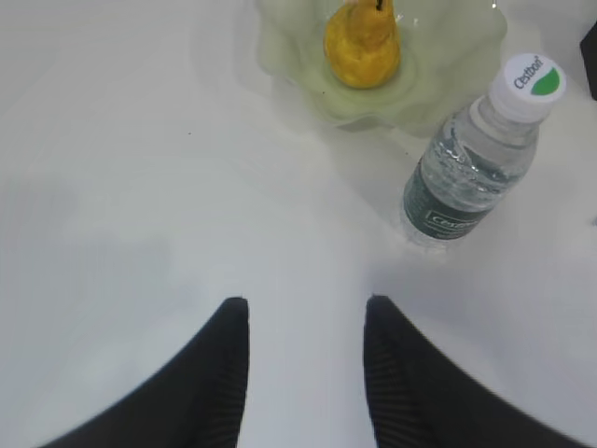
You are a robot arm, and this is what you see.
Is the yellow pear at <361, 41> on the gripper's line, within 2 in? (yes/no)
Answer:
No
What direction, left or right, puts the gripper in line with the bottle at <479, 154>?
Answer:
right
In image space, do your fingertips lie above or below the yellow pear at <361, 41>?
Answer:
Below
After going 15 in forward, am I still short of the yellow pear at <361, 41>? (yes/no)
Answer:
No
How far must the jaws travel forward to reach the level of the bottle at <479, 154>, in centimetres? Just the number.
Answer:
15.3
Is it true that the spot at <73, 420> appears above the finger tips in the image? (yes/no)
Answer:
No
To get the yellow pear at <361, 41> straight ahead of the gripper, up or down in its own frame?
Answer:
up
